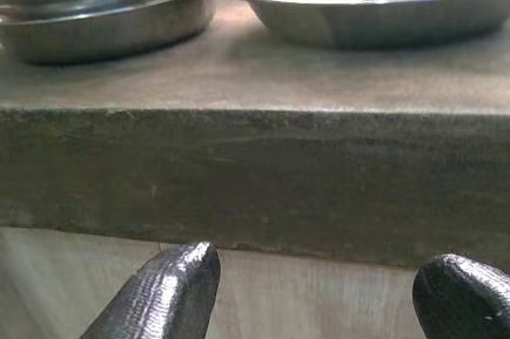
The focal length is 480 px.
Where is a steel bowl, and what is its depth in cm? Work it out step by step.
Location: (121, 32)
Endpoints: (0, 41), (215, 6)
Span in pixels = √((215 − 0)² + (41 − 6)²) = 218 px
Real span ≈ 13.7 cm
Distance = focal length × real span ÷ span in pixels = 480 × 13.7 ÷ 218 = 30.2 cm
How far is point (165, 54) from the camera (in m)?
0.295
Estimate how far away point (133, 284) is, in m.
0.078
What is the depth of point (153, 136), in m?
0.223
